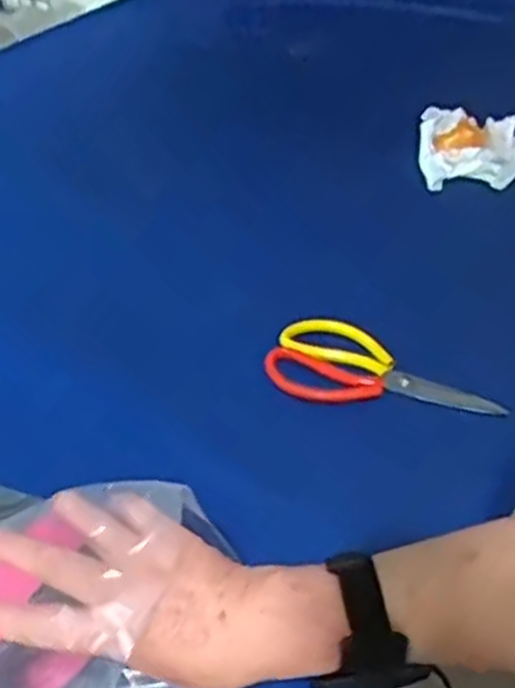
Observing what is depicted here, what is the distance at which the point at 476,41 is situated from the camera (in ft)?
4.392

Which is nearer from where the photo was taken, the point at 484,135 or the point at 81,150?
the point at 484,135

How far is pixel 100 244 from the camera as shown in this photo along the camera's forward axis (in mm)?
1419

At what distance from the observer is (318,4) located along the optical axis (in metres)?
1.322

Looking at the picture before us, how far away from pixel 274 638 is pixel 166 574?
0.071m

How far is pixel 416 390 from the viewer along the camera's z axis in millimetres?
723

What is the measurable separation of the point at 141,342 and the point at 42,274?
0.216 metres

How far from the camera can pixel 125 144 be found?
1.365 meters

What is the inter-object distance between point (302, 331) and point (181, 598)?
39.1cm

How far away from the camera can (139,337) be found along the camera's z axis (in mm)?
1519

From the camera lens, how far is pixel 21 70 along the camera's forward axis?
1.269 m

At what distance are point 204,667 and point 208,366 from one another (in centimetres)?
111.9

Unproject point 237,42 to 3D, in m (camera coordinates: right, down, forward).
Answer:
(-0.033, -0.448, 1.343)

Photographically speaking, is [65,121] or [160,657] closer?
[160,657]

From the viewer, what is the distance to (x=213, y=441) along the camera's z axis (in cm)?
157.1

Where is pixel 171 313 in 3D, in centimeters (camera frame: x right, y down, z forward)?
(-15.5, -4.7, 149.8)

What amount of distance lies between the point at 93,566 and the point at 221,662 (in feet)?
0.310

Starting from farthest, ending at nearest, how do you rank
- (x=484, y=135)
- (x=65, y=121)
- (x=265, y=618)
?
(x=65, y=121) > (x=484, y=135) > (x=265, y=618)

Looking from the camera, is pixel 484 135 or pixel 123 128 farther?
pixel 123 128

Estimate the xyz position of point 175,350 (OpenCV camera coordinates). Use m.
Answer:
(-0.150, 0.018, 1.512)

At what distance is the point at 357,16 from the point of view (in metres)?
1.347

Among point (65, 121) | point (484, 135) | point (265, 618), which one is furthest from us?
point (65, 121)

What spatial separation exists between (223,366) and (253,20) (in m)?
0.566
